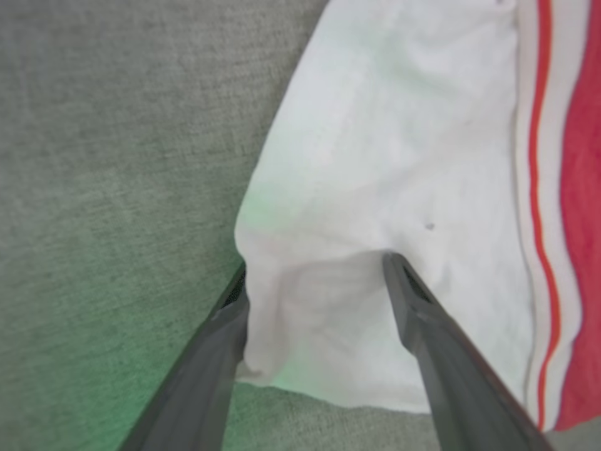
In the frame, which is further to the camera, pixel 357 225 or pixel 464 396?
pixel 357 225

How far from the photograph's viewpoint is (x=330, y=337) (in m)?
0.102

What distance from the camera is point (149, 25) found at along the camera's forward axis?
0.281 ft

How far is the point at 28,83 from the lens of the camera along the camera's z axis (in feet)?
0.267

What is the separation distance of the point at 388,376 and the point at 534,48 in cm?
12.9

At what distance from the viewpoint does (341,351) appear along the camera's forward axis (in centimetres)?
10.2

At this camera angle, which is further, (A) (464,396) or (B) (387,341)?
(B) (387,341)

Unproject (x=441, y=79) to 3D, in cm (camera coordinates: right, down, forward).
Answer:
(4.7, -4.9, 10.0)

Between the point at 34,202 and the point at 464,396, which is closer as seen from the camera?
the point at 464,396

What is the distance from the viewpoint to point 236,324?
0.251ft

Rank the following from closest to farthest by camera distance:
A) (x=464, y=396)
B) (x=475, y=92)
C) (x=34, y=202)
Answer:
1. (x=464, y=396)
2. (x=34, y=202)
3. (x=475, y=92)

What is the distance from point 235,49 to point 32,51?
50 mm

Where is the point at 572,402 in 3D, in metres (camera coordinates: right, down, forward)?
(0.124, 0.081, 0.121)

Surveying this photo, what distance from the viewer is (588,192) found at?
0.117 metres

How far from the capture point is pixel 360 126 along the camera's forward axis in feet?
0.323

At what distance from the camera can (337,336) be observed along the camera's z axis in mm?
102

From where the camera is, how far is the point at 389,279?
9.6cm

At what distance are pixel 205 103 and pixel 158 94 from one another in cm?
1.2

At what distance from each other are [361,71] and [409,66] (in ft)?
0.055

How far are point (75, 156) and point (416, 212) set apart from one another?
101 mm

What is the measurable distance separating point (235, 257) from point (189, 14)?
0.222 feet

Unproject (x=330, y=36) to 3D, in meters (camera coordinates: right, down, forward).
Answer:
(0.009, -0.055, 0.091)

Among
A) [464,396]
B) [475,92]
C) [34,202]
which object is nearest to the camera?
[464,396]
